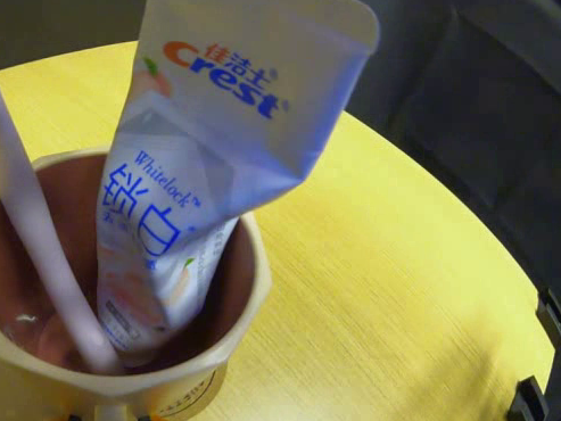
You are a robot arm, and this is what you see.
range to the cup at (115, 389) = 72 millimeters
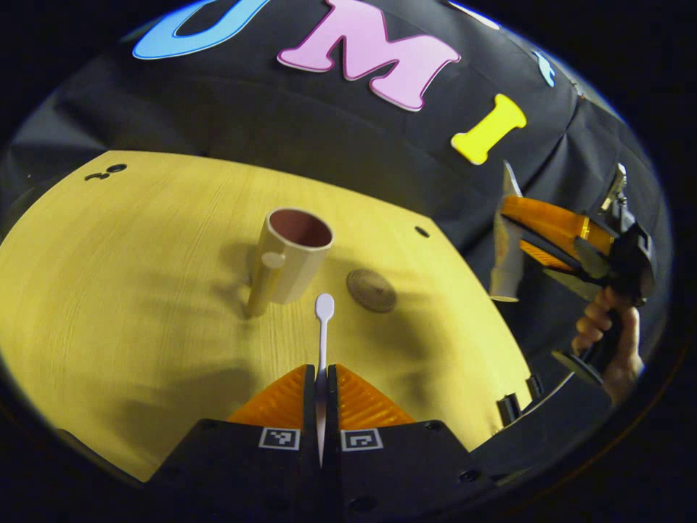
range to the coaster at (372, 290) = 364 millimeters
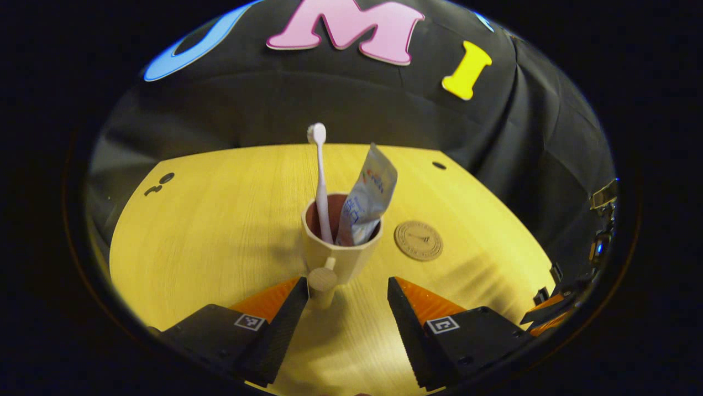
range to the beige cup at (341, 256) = 137 millimeters
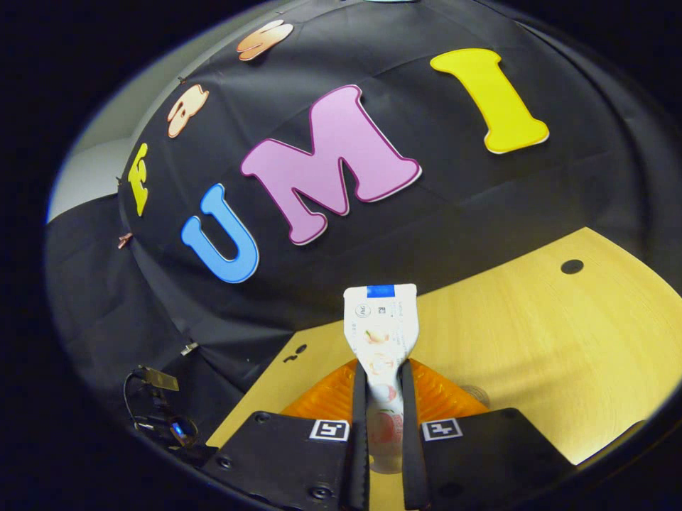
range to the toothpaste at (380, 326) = 121 millimeters
